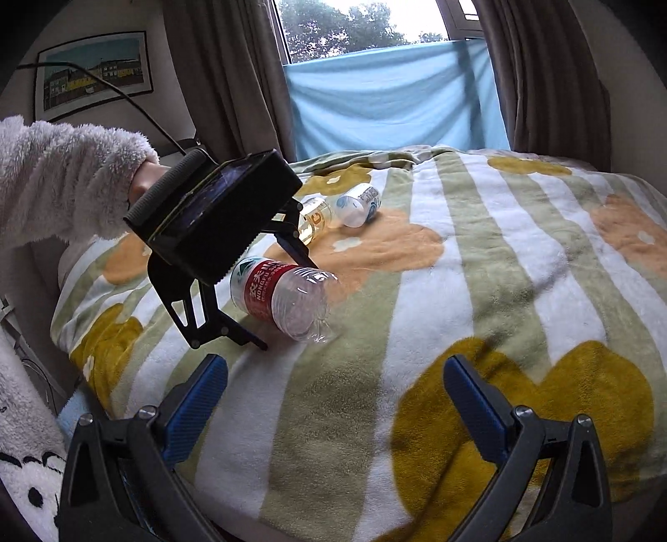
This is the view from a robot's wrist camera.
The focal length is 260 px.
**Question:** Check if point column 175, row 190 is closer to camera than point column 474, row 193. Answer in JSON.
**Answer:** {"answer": true}

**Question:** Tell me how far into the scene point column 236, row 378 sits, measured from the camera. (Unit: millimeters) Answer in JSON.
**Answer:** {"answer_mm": 206}

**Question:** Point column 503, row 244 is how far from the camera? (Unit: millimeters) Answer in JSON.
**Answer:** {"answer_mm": 275}

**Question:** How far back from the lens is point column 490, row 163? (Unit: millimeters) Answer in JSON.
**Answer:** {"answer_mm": 492}

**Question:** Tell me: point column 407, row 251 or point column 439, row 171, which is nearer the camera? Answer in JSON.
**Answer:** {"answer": "point column 407, row 251"}

